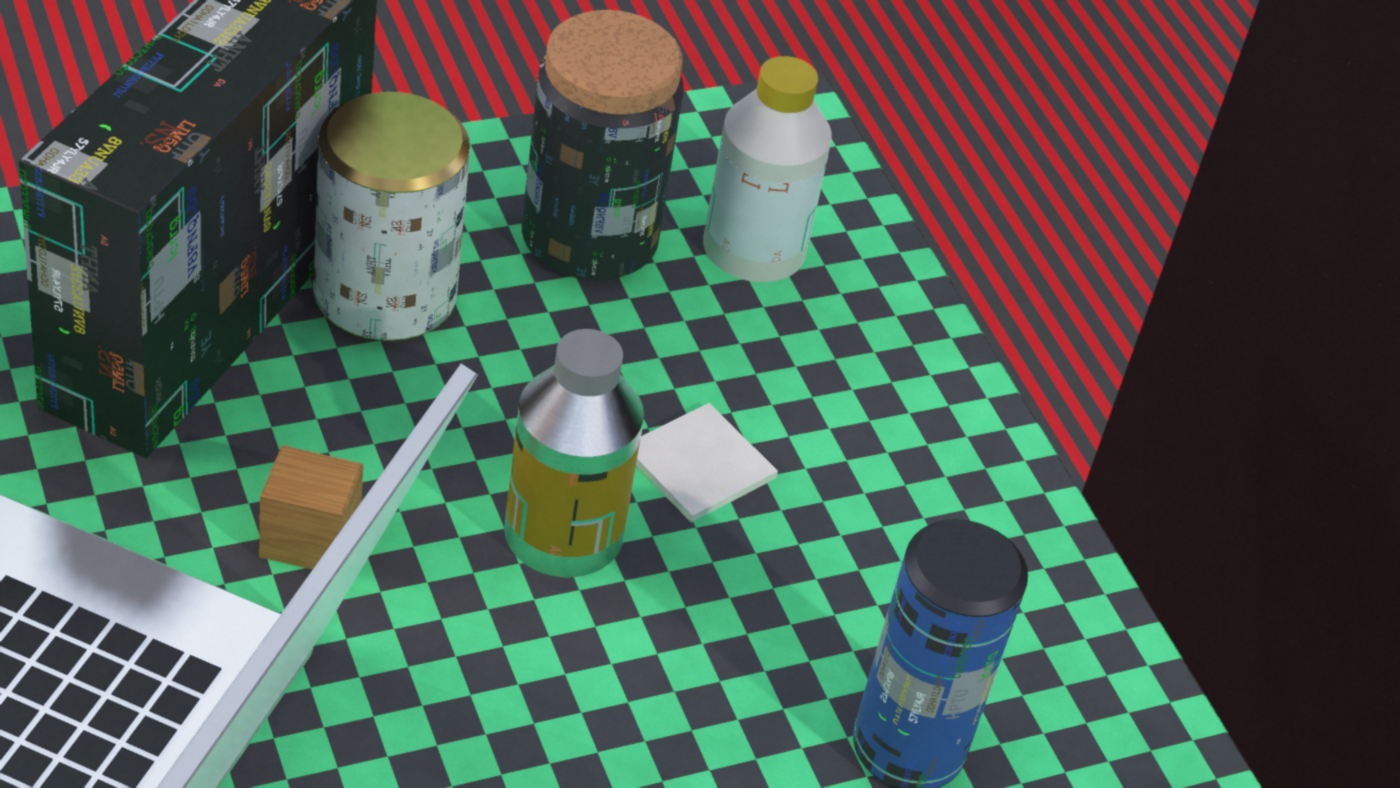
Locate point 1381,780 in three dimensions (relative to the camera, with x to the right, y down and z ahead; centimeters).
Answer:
(43.9, 24.9, 164.6)

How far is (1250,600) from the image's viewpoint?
5.766 ft

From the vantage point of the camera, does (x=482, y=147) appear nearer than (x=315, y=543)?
No

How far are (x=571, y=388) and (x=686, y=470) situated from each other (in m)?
0.14

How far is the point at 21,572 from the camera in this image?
1159mm

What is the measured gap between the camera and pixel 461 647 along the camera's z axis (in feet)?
3.86

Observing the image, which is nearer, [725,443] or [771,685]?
[771,685]

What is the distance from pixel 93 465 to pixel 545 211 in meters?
0.27

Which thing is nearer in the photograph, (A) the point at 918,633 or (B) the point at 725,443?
(A) the point at 918,633

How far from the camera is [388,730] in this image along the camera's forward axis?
1.14 m

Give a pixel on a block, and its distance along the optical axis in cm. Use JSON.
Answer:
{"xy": [306, 505], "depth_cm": 116.6}

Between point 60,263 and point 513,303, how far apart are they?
262 millimetres

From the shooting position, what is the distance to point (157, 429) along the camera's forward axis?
48.37 inches

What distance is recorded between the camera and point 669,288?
1363mm

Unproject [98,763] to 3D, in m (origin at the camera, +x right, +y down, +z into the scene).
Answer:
(-0.257, 0.158, 1.092)

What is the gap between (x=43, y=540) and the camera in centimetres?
117.3

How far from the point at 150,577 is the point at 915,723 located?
0.35 metres

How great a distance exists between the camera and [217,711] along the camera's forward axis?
0.88 meters
